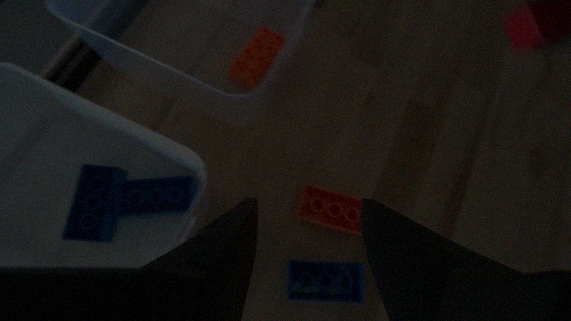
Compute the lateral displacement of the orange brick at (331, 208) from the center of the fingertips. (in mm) Right by 30 mm
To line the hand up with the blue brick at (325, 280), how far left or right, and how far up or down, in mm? Right by 22 mm and down by 123 mm
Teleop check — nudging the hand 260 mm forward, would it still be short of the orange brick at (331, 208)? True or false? False
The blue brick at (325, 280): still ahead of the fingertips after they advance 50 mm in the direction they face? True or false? True
